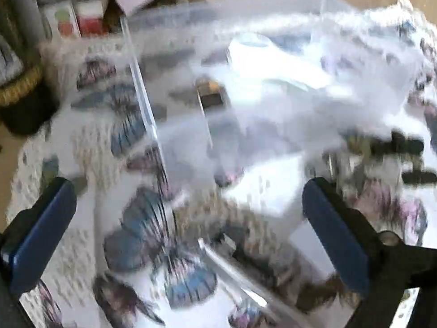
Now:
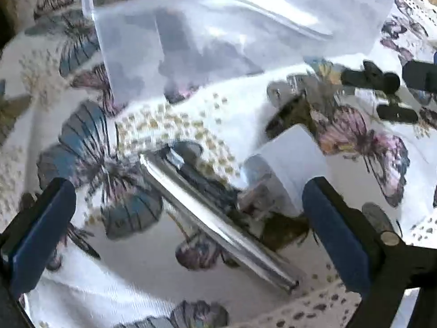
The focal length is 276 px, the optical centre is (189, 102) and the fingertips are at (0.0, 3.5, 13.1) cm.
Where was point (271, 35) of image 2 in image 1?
[307, 109]
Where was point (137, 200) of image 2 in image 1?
[195, 277]
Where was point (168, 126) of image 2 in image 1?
[219, 212]
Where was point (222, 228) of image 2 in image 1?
[264, 295]
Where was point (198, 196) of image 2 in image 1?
[245, 271]
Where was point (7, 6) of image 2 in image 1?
[49, 76]
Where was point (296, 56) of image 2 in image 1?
[330, 130]
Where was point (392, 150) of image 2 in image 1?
[412, 215]
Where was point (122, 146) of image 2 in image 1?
[180, 232]
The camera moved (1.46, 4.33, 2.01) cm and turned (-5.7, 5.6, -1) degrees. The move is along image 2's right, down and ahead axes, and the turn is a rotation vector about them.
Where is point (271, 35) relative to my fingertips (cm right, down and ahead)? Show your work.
Match in image 1: (307, 109)
Lens distortion: too large to triangulate
Depth: about 18.1 cm
Right of the camera: about 5.6 cm
Down from the camera: about -4.6 cm
Offset = (right, down, depth) - fingertips = (5.6, -4.6, 18.1) - (0.0, 3.5, 13.1) = (5.6, -8.1, 5.0) cm
Between the fingers? no
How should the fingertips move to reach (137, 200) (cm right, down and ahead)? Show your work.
Match in image 1: (195, 277)
Lens distortion: too large to triangulate
Depth: about 13.8 cm
Right of the camera: about -2.8 cm
Down from the camera: about 5.2 cm
Offset = (right, down, depth) - fingertips = (-2.8, 5.2, 13.8) - (0.0, 3.5, 13.1) = (-2.8, 1.7, 0.7) cm
Between the fingers? no
